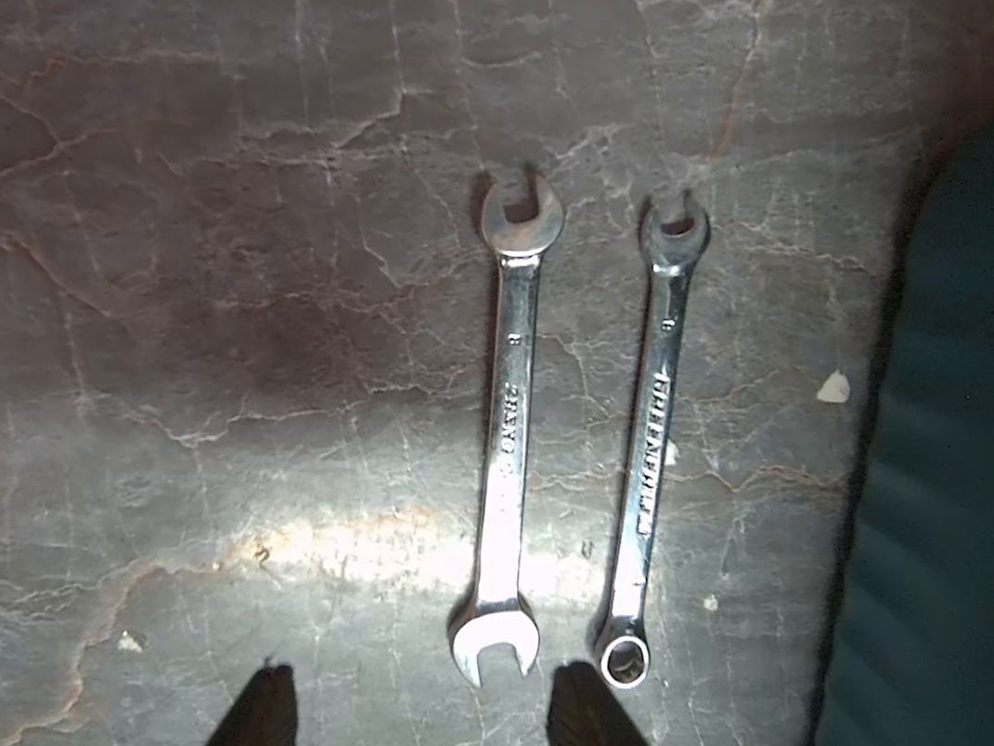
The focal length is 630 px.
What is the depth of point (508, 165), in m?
0.15
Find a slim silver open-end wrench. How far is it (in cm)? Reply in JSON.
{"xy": [488, 621], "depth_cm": 16.2}
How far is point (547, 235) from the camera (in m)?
0.15
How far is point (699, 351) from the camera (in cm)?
16.1
